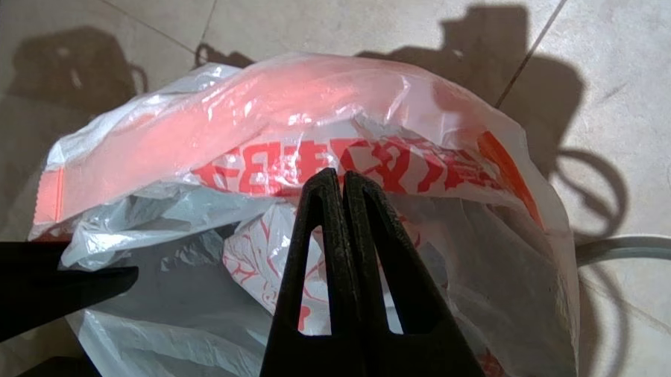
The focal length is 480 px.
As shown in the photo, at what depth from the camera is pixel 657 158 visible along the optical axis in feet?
1.38

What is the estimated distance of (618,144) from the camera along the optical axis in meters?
0.43

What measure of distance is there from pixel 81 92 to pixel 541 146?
0.55 metres

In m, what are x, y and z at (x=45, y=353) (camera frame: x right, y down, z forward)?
(-0.467, 0.266, 0.732)

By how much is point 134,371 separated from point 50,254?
0.252ft

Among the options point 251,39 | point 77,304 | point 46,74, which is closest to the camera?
point 77,304

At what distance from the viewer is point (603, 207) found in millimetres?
440

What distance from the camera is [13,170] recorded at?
2.218 ft

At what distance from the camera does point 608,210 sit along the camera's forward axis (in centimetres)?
43.9

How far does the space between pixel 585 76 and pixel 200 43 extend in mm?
385

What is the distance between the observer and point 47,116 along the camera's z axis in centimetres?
63.1

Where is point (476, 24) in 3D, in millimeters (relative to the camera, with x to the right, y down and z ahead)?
(125, -146, 442)

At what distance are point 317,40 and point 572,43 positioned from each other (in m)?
0.23

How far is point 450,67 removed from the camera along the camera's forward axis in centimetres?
45.7

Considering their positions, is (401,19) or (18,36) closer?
(401,19)

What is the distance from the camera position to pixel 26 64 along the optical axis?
62.4 cm

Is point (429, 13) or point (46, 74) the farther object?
point (46, 74)

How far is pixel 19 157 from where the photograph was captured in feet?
2.19

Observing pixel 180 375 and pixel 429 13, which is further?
pixel 429 13

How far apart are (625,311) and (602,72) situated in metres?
0.22

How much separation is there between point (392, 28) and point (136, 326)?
0.35m

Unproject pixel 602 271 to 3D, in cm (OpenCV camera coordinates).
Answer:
(24.3, 7.6, 45.2)

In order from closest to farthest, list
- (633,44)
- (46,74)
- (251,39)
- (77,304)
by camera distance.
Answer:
(77,304)
(633,44)
(251,39)
(46,74)
